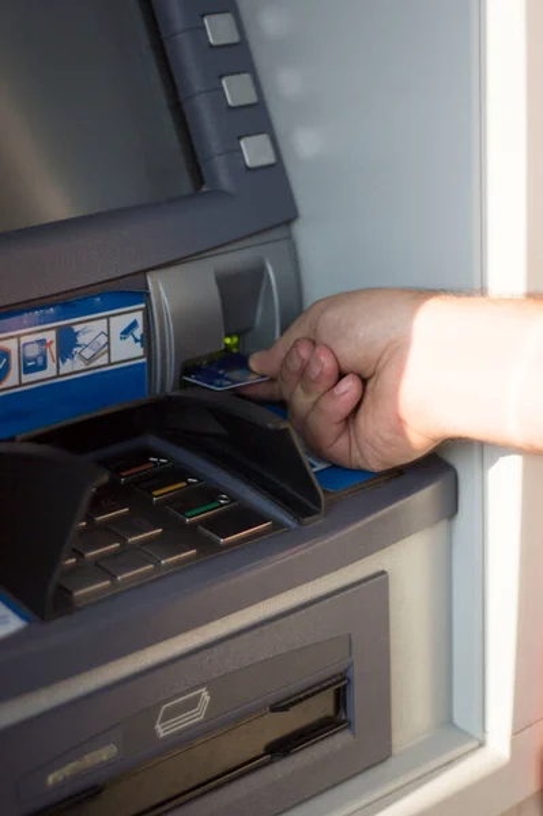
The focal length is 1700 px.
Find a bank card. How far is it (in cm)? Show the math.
Position in the image: (223, 373)
Edge pixels: (183, 376), (268, 377)
Size in the image = √((268 - 183)² + (377 - 376)²) = 85 px
True size ≈ 4.9 cm
Distance from the camera = focal length × true size / size in the image = 1700 × 4.9 / 85 = 98.0 cm
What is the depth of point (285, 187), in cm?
99.2
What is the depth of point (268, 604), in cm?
86.8
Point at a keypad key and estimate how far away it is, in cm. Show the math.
Position in the image: (234, 525)
Edge pixels: (200, 531), (270, 521)
Size in the image = √((270 - 200)² + (531 - 521)²) = 71 px
True size ≈ 3.6 cm
Distance from the camera = focal length × true size / size in the image = 1700 × 3.6 / 71 = 86.2 cm
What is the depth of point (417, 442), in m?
0.924
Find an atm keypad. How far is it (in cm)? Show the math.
Position in the image: (150, 527)
Edge pixels: (63, 562), (232, 497)
Size in the image = √((232 - 63)² + (562 - 497)²) = 181 px
True size ≈ 9.2 cm
Distance from the camera = focal length × true size / size in the image = 1700 × 9.2 / 181 = 86.4 cm
